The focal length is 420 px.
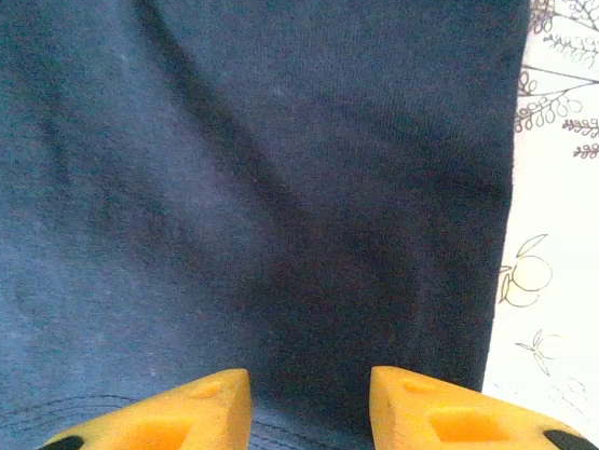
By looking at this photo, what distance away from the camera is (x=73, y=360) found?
0.392 ft

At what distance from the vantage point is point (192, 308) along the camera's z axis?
0.109m

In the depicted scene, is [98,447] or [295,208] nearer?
[98,447]

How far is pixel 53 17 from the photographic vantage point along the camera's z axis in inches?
3.92

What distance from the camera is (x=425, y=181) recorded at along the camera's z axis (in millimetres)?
98

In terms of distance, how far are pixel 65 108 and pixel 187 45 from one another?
3.6 centimetres

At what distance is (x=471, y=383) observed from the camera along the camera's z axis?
0.345ft

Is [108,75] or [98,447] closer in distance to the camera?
[98,447]

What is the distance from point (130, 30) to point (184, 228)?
48 millimetres

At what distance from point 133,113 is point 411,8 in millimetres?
68

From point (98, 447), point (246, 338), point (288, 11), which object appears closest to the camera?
point (98, 447)

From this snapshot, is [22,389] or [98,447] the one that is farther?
[22,389]

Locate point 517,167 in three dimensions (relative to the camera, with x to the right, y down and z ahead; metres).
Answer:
(0.050, -0.013, 0.095)

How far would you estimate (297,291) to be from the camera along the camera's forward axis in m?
0.106

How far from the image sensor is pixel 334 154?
0.320 ft

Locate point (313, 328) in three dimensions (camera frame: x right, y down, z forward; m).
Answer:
(0.004, 0.026, 0.107)

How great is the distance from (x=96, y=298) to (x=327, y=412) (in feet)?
0.226

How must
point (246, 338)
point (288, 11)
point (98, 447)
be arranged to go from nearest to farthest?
1. point (98, 447)
2. point (288, 11)
3. point (246, 338)

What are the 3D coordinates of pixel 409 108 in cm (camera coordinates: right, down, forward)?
(2.5, -2.6, 9.3)

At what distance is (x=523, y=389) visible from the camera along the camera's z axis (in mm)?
108

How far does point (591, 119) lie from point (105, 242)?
0.120 m

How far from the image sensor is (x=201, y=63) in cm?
9.6

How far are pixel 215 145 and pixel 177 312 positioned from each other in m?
0.044
